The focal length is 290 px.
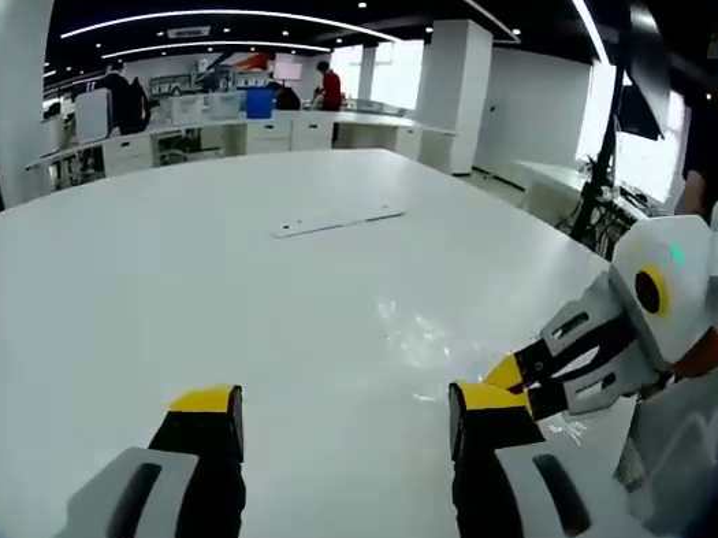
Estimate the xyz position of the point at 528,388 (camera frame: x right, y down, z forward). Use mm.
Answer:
(109, 77, 151)

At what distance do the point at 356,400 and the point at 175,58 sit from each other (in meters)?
7.555

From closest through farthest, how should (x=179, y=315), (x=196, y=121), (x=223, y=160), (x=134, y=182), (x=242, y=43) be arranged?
(x=179, y=315)
(x=134, y=182)
(x=223, y=160)
(x=196, y=121)
(x=242, y=43)

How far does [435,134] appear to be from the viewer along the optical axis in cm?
374.7

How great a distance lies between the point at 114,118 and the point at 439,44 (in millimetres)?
4594

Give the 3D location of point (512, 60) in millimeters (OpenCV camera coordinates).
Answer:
(2858, -3665, 3634)

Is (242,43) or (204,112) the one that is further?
(242,43)

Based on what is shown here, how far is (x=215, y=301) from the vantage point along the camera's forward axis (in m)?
0.316

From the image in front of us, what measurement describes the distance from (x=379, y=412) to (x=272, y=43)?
7.753 meters

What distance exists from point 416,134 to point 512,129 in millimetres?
2355

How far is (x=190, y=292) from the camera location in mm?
319

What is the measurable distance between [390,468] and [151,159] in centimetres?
231.3

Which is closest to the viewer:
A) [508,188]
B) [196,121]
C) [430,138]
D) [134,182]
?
[134,182]

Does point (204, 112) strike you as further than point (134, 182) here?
Yes

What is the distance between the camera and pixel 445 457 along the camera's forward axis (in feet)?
0.656

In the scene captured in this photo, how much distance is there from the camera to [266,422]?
0.209 m

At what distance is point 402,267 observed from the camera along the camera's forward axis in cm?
44.2

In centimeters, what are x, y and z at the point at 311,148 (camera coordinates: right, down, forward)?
(-44.4, -113.2, 252.8)

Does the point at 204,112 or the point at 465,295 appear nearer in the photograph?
the point at 465,295

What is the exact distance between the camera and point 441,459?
0.653 feet

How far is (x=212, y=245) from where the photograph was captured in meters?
0.414

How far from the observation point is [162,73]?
13.996 feet

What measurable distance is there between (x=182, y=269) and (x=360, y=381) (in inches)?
11.26
